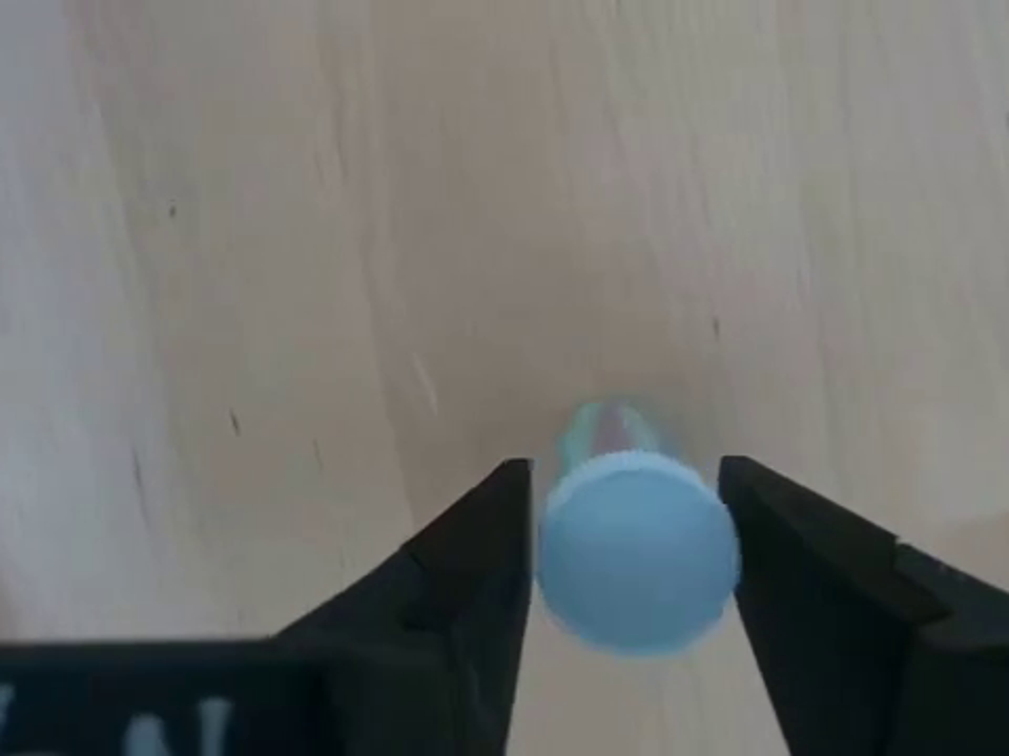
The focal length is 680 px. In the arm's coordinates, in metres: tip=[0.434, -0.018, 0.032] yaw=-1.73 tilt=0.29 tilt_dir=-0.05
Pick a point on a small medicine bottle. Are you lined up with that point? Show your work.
Small medicine bottle: pixel (633, 551)
Where the gripper would land: (637, 491)
Error right in the image ≈ -0.002 m
Error up in the image ≈ -0.001 m
Image right, in the arm's axes = (cos(yaw), sin(yaw)) = (cos(-1.73), sin(-1.73)) = (-0.159, -0.987)
Image up, in the arm's axes = (-sin(yaw), cos(yaw)) = (0.987, -0.159)
Move = error right × image right + error up × image up = -0.002 × (-0.159, -0.987) + (-0.001) × (0.987, -0.159) = (-0.001, 0.002) m
Goal = tip + move = (0.434, -0.018) + (-0.001, 0.002) = (0.433, -0.016) m
Distance to move = √((-0.001)² + 0.002²) = 0.002 m
Lined up (within 0.02 m)? 0.002 < 0.02, so yes
